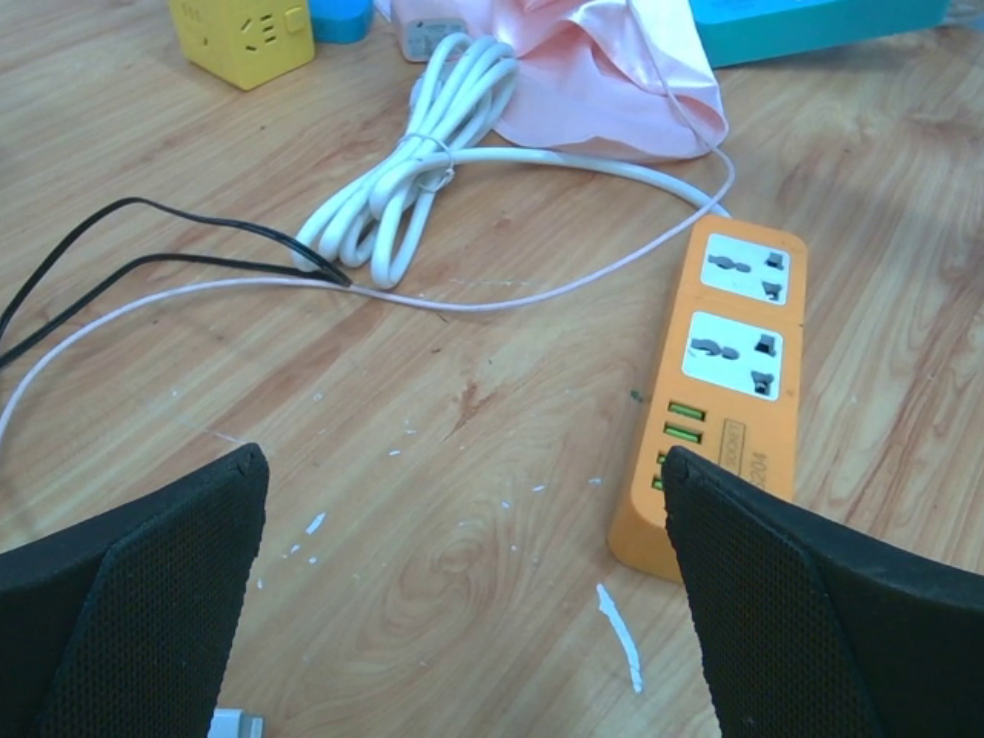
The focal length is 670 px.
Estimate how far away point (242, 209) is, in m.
0.33
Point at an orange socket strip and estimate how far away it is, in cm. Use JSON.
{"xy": [728, 383], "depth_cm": 23.1}
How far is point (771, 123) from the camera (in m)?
0.39
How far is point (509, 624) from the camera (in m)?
0.21
